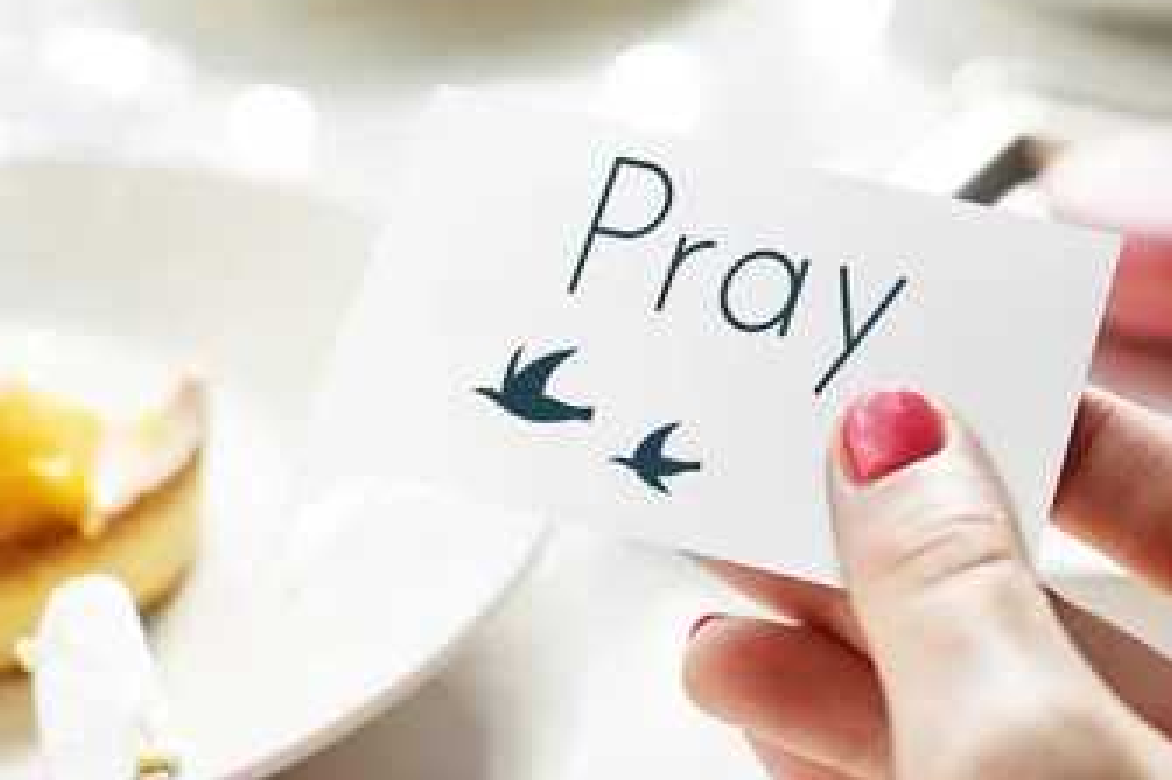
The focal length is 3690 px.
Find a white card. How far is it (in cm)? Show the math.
Position in the image: (694, 330)
Endpoints: (351, 323), (1093, 344)
Apparent size = sqrt((1093 - 351)**2 + (344 - 323)**2) = 742 px
True size ~ 10.0 cm
Distance from the camera = focal length * true size / apparent size = 3690 * 10.0 / 742 = 49.7 cm
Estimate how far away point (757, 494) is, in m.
0.488
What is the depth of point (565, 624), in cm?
57.5
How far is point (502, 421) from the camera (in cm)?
49.5
